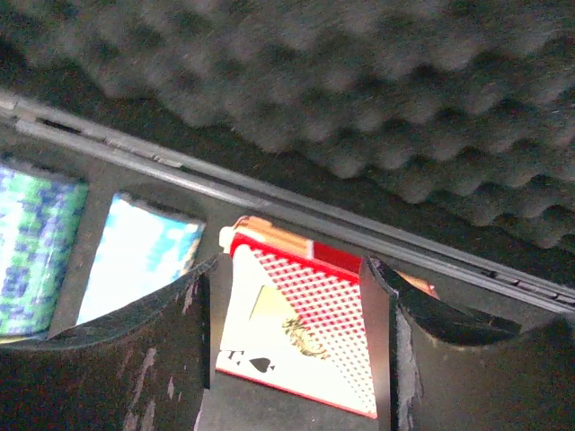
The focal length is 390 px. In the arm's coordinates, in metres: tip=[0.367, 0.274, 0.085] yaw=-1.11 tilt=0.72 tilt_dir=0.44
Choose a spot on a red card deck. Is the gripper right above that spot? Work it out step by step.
Red card deck: at (300, 323)
Where the gripper would land: (295, 262)
Error right in the image ~ 0.001 m
Error up in the image ~ -0.026 m
Image right, in the arm's axes = (cos(yaw), sin(yaw)) = (cos(-1.11), sin(-1.11)) = (0.445, -0.896)
Image up, in the arm's axes = (-sin(yaw), cos(yaw)) = (0.896, 0.445)
Move = error right * image right + error up * image up = 0.001 * (0.445, -0.896) + (-0.026) * (0.896, 0.445) = (-0.023, -0.012) m
New position = tip + move = (0.367, 0.274) + (-0.023, -0.012) = (0.344, 0.262) m
Length of the move = sqrt((-0.023)**2 + (-0.012)**2) = 0.026 m
Lined up (within 0.02 m)? 0.026 >= 0.02, so no
